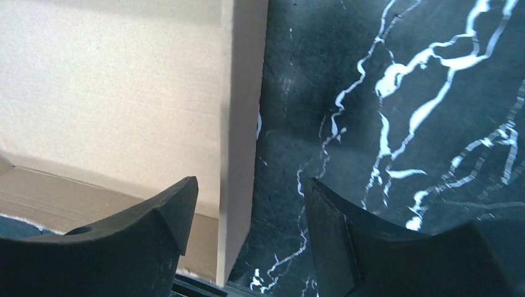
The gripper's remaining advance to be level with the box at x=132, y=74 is 85 mm.
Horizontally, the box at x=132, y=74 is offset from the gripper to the left.
